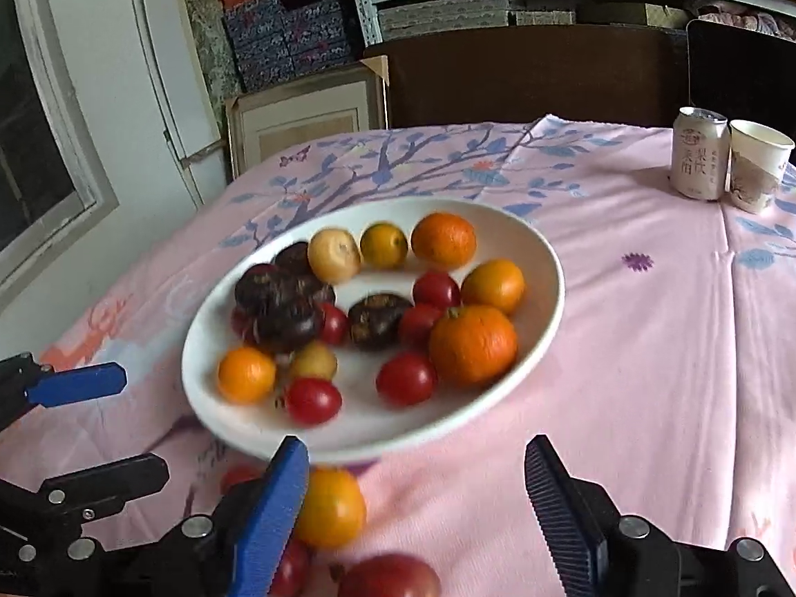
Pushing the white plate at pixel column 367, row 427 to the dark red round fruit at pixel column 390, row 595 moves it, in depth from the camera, closer
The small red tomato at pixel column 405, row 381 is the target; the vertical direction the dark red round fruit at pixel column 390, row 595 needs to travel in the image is up.
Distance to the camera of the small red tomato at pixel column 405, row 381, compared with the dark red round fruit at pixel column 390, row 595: farther.
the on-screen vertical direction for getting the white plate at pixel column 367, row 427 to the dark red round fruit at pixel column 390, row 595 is down
